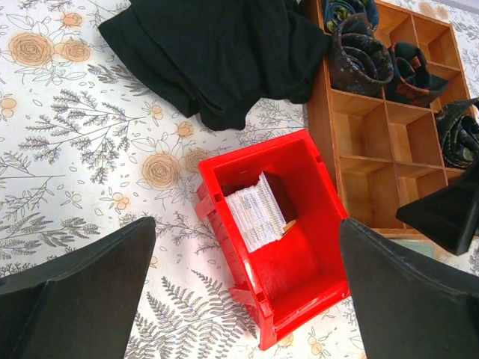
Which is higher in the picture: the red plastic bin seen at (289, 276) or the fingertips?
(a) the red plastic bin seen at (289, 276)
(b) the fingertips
(b)
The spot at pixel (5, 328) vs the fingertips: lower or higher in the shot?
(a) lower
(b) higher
(a)
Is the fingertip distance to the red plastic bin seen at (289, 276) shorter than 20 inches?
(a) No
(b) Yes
(b)
